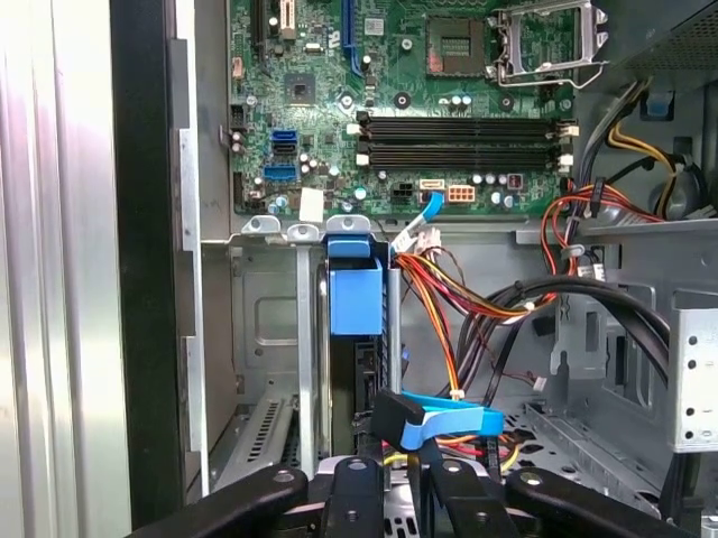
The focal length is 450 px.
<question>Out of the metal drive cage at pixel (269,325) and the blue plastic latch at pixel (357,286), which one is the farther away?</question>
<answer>metal drive cage</answer>
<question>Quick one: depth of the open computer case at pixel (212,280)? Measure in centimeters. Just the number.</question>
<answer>27.8</answer>
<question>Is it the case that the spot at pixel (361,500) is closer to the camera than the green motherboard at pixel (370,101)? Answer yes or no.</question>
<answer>yes</answer>
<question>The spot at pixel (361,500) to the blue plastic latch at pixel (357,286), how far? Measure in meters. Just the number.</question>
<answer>0.093</answer>
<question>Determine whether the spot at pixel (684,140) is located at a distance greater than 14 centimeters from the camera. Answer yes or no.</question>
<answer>yes</answer>
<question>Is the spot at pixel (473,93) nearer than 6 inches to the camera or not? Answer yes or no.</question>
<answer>no</answer>
